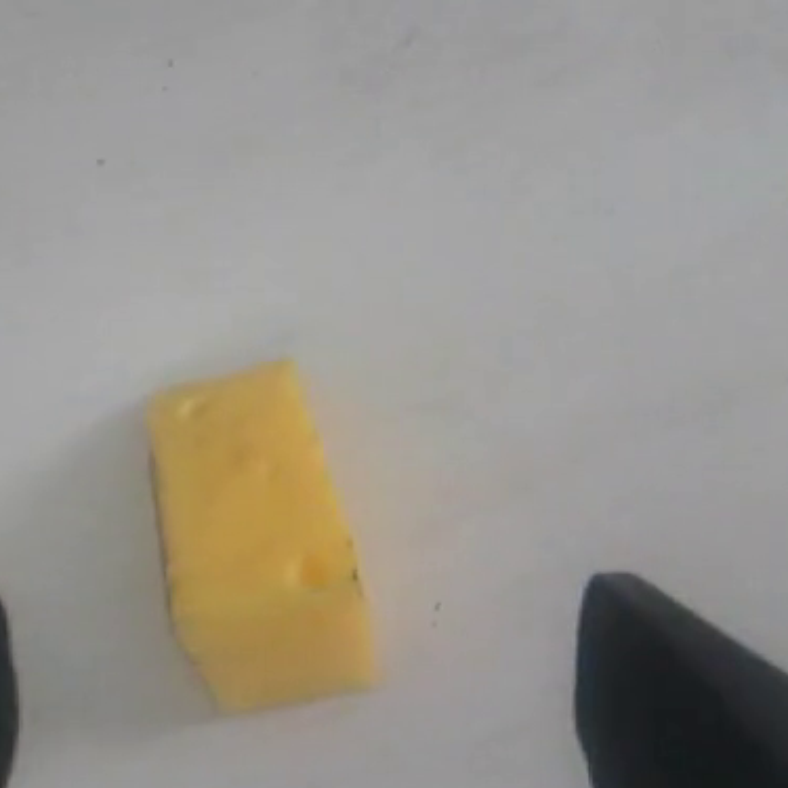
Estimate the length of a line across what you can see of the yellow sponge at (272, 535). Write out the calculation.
Physical span ~ 3.4 cm
Edges: (165, 562), (344, 518)
Span in pixels = sqrt((344 - 165)**2 + (562 - 518)**2) = 184 px
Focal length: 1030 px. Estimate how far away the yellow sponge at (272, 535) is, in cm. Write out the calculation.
Depth = focal length * physical span / span in pixels = 1030 * 3.4 / 184 = 19.0 cm
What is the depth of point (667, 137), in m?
0.243
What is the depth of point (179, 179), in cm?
24.9
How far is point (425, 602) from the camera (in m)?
0.221
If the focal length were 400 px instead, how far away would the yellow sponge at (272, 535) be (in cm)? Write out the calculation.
Depth = focal length * physical span / span in pixels = 400 * 3.4 / 184 = 7.4 cm
